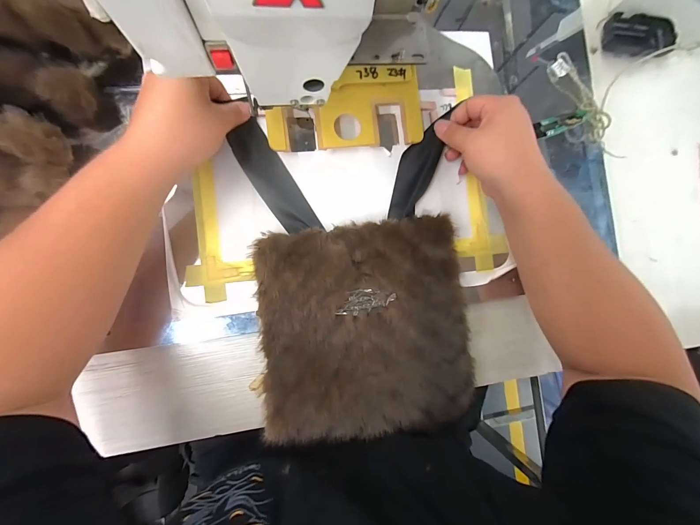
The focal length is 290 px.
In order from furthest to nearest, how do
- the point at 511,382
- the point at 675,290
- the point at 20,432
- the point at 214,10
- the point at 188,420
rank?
the point at 511,382
the point at 675,290
the point at 188,420
the point at 20,432
the point at 214,10

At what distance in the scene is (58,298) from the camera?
9.20 inches

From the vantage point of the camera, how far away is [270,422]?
0.30 metres

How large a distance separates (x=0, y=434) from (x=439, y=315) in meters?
0.37

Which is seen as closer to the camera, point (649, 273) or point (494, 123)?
point (494, 123)

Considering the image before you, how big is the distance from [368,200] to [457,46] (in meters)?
0.24

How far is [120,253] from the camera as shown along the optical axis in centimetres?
26.1

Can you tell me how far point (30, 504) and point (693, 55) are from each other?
94.3 centimetres

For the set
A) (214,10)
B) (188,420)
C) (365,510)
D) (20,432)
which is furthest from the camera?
(188,420)

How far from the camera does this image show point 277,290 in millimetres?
328

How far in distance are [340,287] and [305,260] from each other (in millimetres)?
52

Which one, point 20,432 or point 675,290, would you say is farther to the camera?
point 675,290

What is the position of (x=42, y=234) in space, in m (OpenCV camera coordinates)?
(-0.227, -0.021, 0.217)

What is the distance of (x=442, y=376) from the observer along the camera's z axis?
0.36 metres

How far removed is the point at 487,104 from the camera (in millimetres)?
316

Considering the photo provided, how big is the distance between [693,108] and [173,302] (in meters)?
0.82

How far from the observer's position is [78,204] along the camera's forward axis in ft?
0.73

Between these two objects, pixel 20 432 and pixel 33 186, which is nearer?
pixel 20 432

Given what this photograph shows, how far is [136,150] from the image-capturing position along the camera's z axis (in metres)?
0.24

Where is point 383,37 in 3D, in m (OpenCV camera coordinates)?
(0.039, -0.262, 0.343)

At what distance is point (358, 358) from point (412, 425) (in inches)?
4.19

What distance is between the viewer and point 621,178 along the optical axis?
0.44 metres

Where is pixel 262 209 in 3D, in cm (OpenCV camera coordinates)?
(-10.6, -6.4, 35.6)
